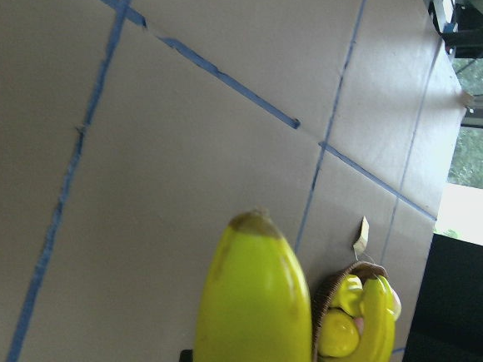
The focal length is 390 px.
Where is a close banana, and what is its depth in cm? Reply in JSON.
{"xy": [254, 315], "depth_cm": 17.3}
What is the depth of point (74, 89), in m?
0.313
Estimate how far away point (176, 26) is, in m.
0.375
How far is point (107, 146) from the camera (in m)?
0.342
